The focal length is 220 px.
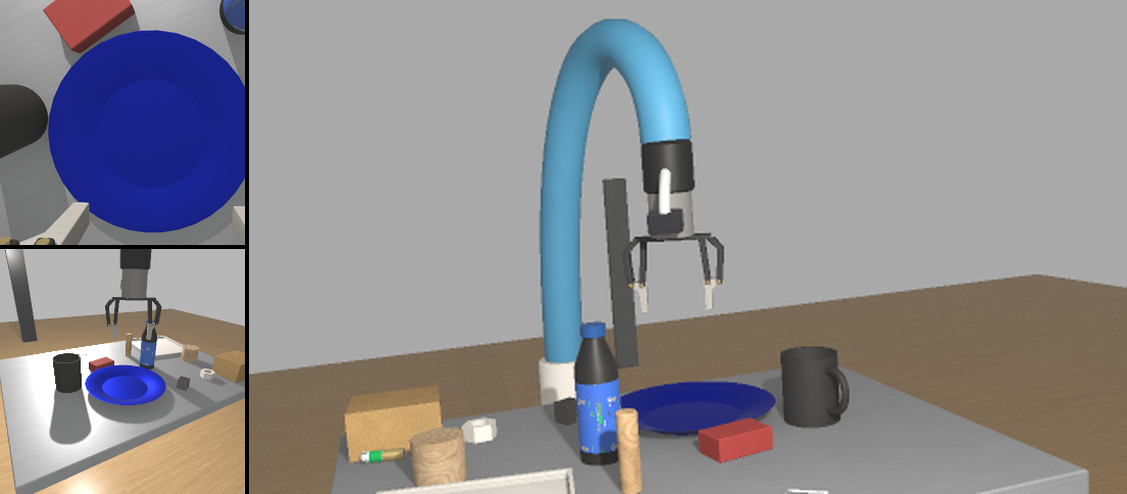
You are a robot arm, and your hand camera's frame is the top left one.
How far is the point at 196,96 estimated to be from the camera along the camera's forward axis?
240mm

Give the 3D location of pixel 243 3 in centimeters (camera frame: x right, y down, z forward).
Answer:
(9.6, -9.5, 16.6)

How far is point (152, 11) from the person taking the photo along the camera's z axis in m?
0.238

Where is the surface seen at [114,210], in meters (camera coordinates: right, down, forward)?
(-0.008, 0.104, 0.269)

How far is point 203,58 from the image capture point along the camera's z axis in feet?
0.724

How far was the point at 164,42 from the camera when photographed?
22.4cm

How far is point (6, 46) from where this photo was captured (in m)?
0.273

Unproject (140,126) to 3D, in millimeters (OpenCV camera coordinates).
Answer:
(22, 4, 258)

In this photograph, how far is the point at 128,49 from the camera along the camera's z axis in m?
0.233

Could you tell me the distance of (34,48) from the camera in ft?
0.878

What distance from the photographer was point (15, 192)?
1.001 ft

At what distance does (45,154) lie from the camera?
28.9 centimetres
